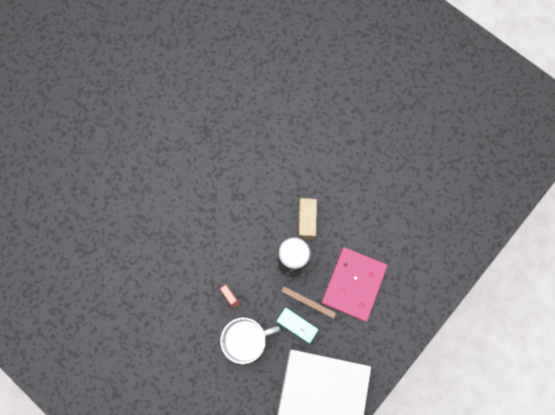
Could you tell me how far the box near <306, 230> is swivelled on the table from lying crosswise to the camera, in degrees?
87
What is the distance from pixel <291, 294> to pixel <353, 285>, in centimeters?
12.3
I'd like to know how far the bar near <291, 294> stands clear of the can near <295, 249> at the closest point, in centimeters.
2.3
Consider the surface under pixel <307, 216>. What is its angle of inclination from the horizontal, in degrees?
0
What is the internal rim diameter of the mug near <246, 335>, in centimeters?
7.6
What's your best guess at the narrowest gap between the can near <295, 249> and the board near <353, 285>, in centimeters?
5.6
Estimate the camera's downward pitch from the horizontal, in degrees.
75
